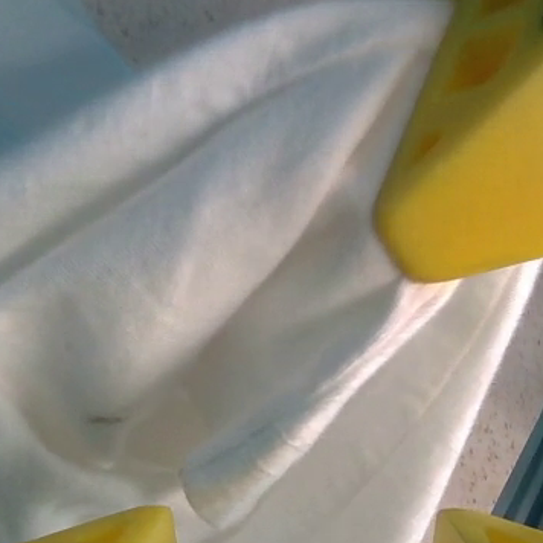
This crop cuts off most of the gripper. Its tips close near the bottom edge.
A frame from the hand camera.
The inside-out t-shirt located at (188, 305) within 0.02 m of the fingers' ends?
No

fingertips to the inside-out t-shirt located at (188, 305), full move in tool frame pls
Left by 0.020 m, then up by 0.029 m, then forward by 0.025 m

